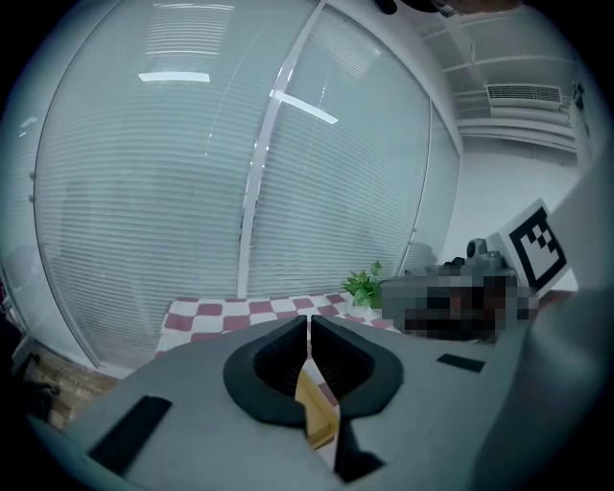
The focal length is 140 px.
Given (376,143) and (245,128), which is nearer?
(245,128)

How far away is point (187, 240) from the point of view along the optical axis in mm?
390

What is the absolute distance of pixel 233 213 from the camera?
43.6 centimetres

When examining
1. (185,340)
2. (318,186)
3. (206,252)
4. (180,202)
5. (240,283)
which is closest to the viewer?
(185,340)

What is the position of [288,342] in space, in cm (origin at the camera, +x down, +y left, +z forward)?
(5.9, 1.2, 7.6)

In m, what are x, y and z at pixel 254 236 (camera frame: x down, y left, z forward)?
(-0.029, 0.188, 0.493)

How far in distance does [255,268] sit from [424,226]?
49.62 inches

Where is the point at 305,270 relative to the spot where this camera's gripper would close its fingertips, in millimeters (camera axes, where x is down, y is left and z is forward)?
(61, 18, 514)

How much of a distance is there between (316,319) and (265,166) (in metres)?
0.485

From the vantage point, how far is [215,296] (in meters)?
0.465

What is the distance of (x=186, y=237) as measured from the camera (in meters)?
0.387

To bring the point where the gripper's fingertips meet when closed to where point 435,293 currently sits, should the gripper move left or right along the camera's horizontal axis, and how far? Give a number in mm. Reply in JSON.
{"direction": "right", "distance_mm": 100}

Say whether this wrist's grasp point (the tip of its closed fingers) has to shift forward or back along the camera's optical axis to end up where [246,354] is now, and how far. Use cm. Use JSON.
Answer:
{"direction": "back", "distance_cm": 5.8}

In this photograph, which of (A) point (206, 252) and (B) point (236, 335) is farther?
(A) point (206, 252)

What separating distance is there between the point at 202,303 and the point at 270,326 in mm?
493

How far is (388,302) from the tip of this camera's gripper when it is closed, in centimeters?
8.2

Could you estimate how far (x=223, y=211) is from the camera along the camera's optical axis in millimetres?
420

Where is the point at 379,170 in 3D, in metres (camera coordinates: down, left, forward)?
(-0.377, -0.361, 0.641)

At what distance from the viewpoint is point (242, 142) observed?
0.378m

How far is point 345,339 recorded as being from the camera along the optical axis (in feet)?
0.228

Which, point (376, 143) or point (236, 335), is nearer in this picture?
point (236, 335)

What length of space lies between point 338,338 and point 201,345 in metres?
0.072

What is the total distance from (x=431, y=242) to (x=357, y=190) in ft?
3.614

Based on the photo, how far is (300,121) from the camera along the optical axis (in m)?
0.431

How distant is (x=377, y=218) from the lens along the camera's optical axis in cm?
72.3

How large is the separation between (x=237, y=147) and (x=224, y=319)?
54.0cm

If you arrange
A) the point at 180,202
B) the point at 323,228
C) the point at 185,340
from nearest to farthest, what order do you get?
the point at 185,340, the point at 180,202, the point at 323,228
